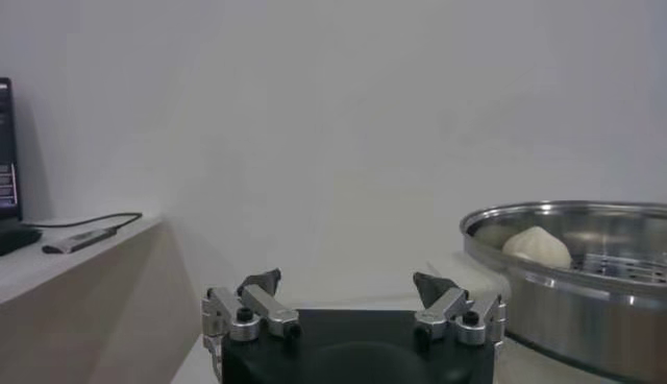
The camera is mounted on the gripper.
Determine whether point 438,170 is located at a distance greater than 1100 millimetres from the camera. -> No
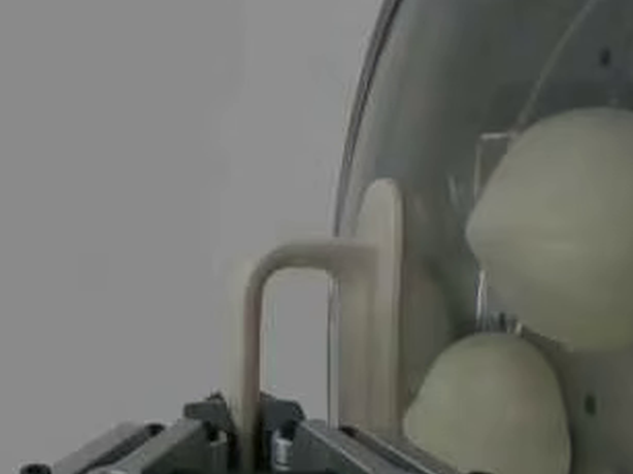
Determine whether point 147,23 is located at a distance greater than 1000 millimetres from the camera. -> No
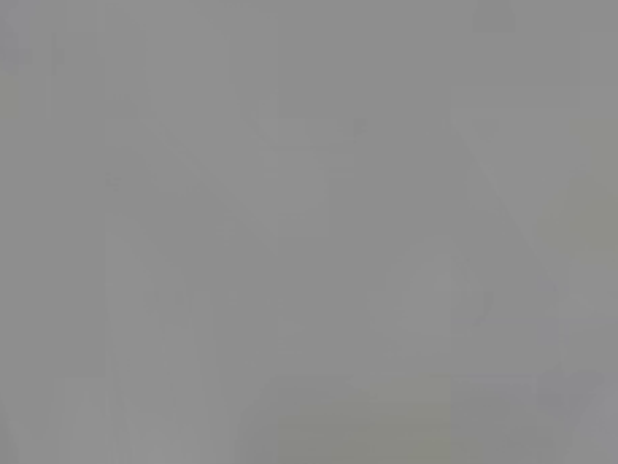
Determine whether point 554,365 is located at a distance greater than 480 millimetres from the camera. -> Yes
